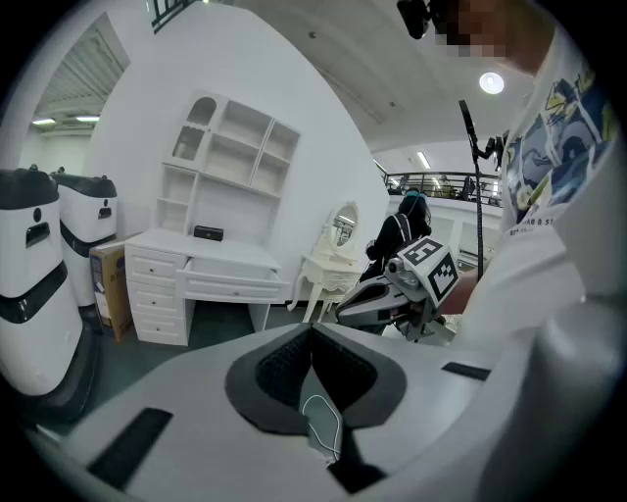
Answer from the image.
I need to know: is the open drawer at pixel (239, 285) over 45 in from the camera?
(1) No
(2) Yes
(1) No
Which lies at a shorter distance from the camera: point (274, 313) or point (202, 181)?
(1) point (274, 313)
(2) point (202, 181)
(2) point (202, 181)
how far the open drawer at pixel (239, 285) from point (246, 215)
(1) 20 in
(2) 34 in
(2) 34 in
Distance from point (429, 319) to point (308, 126)?
(1) 18 in
(2) 74 in
(3) 36 in
(2) 74 in
